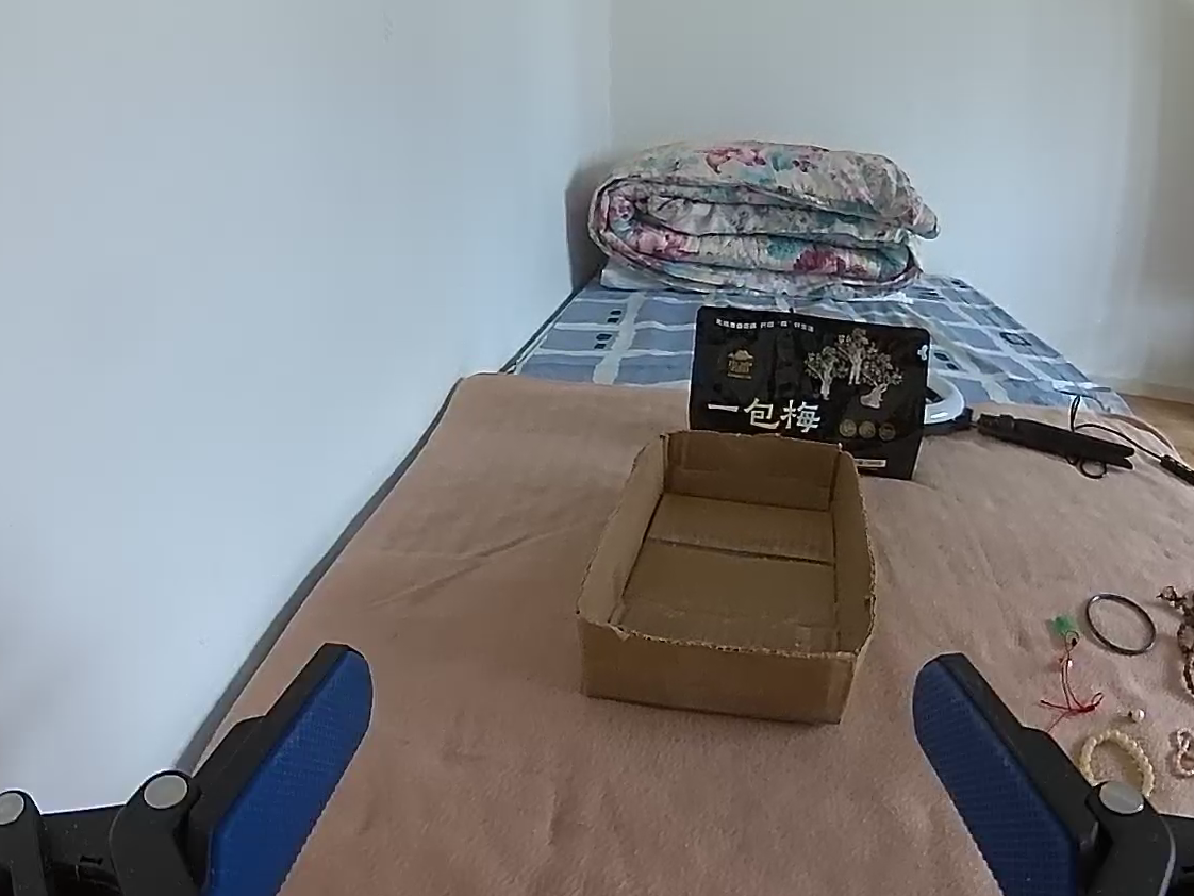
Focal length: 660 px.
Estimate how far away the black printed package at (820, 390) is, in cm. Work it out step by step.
Physical span ≈ 24.1 cm
Opposite edges: (690, 375), (927, 404)
Span in the image = sqrt((927 - 690)^2 + (404 - 375)^2) = 239 px
Distance from the camera = focal length * physical span / span in the image = 660 * 24.1 / 239 = 66.6 cm
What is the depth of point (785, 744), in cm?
35.5
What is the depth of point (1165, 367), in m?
1.74
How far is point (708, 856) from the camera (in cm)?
29.2
